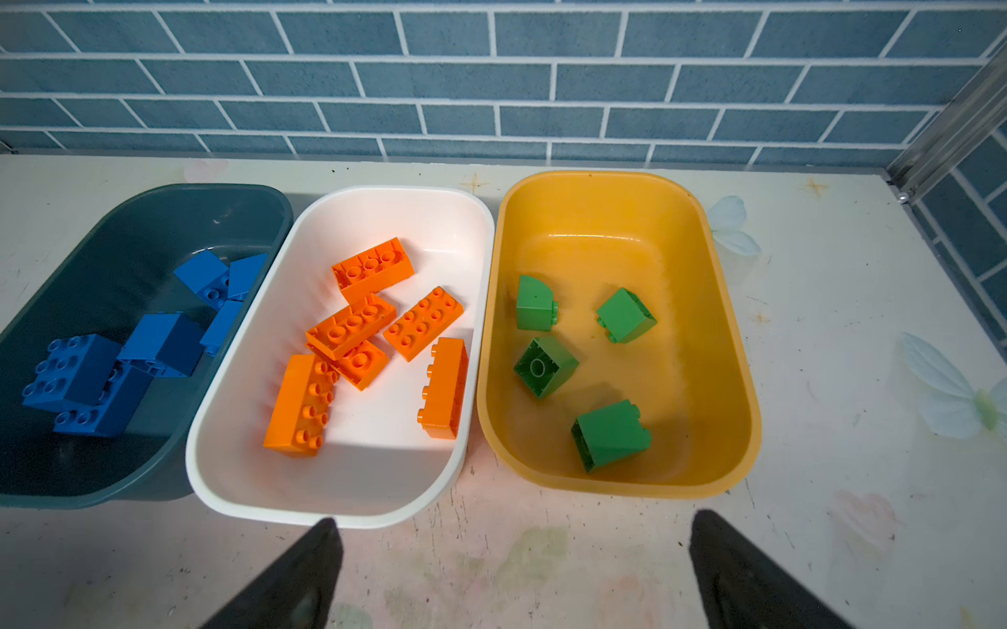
Which side of the green brick seen at (627,320) needs a block so the orange oblong plastic brick seen at (438,308) can't slide sideways into it, left or right, from the camera's view?
left
If the column index for the orange oblong plastic brick seen at (438,308) were accidentally copied from the green brick seen at (627,320), would it be too large or too small, with columns numbered left to right?
too large
